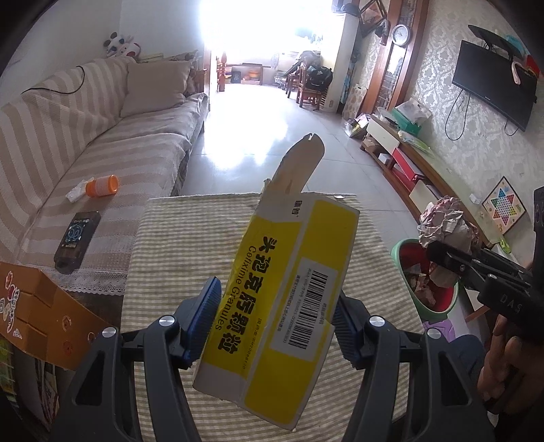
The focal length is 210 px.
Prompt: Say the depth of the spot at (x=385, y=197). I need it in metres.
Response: 1.385 metres

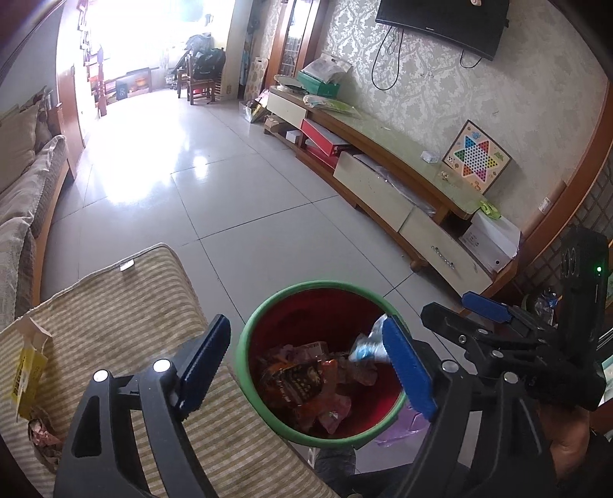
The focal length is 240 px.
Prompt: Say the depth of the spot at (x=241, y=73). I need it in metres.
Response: 2.085 metres

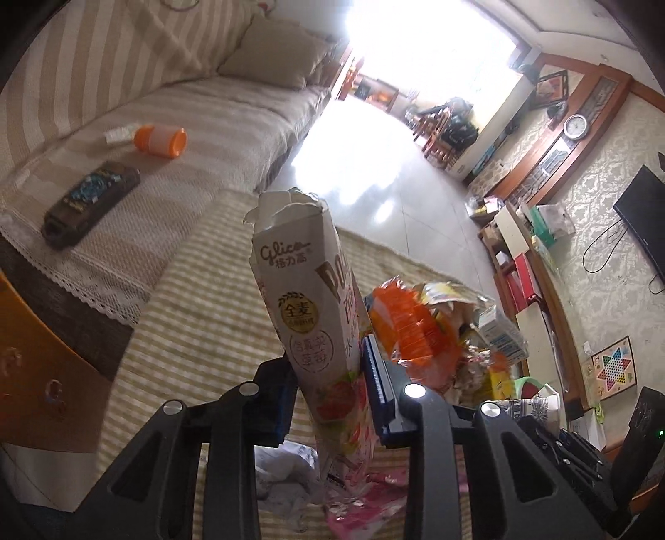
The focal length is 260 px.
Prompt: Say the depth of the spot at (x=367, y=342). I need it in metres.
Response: 0.110 metres

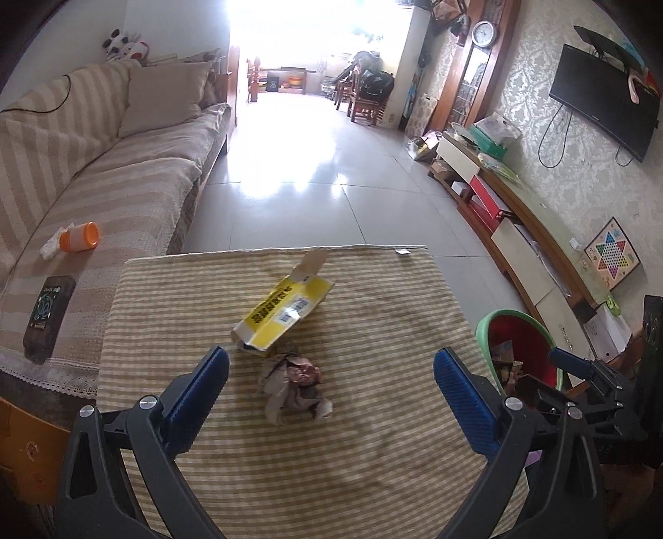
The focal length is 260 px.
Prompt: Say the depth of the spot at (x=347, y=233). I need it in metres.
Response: 1.166 metres

